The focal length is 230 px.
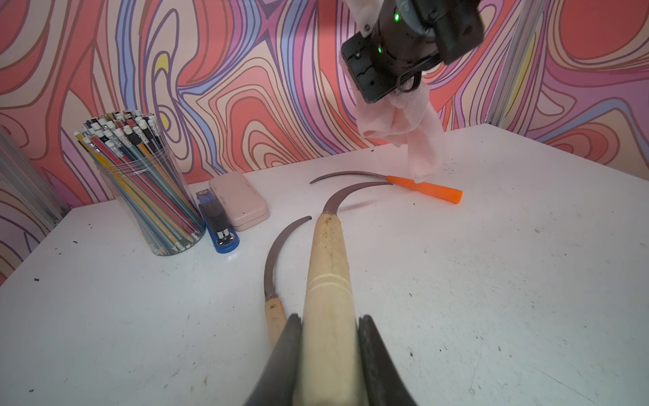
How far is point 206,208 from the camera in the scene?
0.35 meters

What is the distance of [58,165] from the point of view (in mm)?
468

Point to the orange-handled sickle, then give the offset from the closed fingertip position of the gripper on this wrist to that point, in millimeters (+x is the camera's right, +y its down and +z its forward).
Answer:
[424, 185], offset (193, -75, 350)

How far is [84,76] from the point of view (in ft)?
1.37

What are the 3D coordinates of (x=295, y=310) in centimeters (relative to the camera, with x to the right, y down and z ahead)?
(-3.7, 12.8, 27.8)

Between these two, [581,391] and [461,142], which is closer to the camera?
[581,391]

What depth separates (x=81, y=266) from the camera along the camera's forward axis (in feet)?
1.15

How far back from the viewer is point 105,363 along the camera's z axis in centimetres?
24.4

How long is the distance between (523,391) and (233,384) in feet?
0.89

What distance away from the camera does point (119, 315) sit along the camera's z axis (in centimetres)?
28.5

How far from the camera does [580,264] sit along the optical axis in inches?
12.05

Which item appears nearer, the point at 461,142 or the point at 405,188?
the point at 405,188

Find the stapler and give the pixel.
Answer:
(218, 221)

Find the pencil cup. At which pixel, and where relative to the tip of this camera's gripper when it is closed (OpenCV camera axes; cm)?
(140,190), offset (-24.6, -6.2, 20.4)

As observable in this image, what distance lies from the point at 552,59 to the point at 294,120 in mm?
685

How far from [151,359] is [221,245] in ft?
0.49

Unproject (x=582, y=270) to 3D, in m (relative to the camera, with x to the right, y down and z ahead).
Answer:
(0.339, 0.088, 0.299)

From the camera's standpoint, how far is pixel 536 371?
21.8cm

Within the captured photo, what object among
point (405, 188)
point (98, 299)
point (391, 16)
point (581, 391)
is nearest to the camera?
point (391, 16)

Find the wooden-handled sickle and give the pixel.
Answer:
(328, 267)

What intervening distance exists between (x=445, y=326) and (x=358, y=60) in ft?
0.96

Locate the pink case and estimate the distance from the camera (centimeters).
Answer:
(239, 200), 41.0 centimeters
